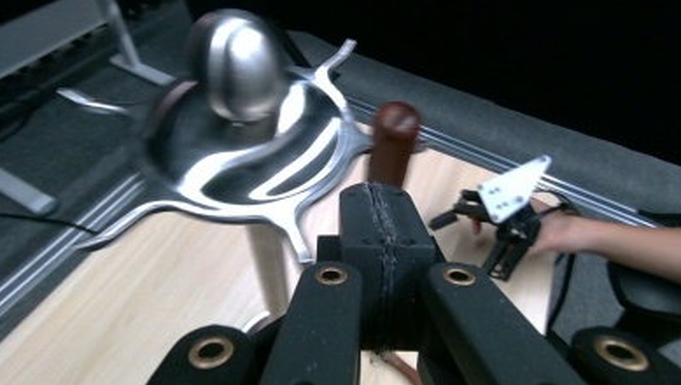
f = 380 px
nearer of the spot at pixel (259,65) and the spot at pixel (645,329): spot at pixel (259,65)
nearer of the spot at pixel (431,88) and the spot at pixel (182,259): spot at pixel (182,259)
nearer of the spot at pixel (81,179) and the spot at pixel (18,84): spot at pixel (81,179)
